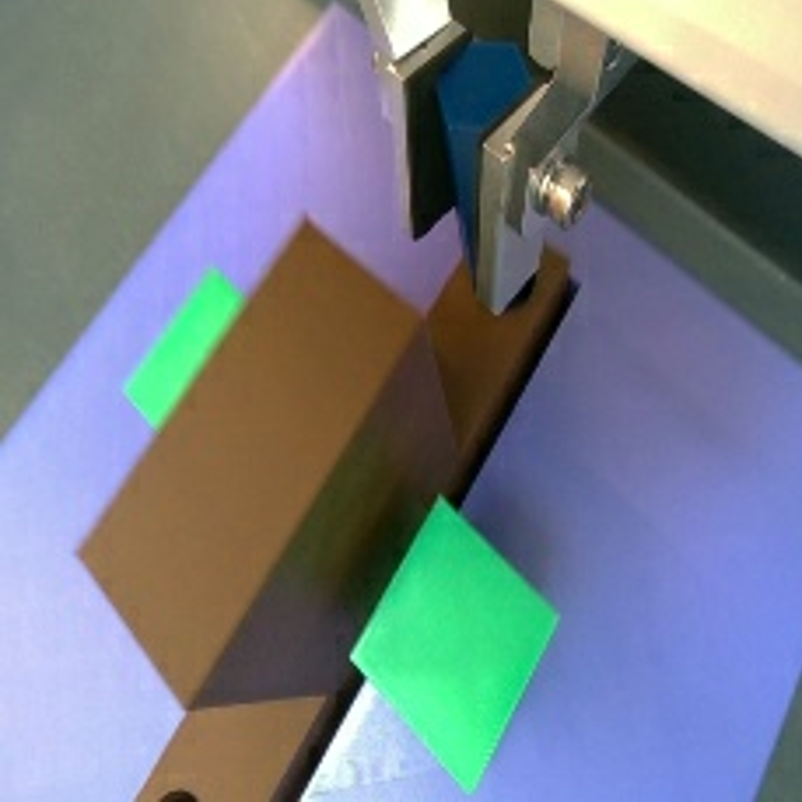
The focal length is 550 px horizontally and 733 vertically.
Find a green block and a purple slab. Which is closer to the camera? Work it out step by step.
Green block: pixel (457, 642), depth ≈ 10.7 cm
Purple slab: pixel (688, 499), depth ≈ 16.5 cm
Depths: 10.7 < 16.5
Answer: green block
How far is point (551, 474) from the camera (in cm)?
16.8
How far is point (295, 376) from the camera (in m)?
0.08
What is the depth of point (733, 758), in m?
0.15
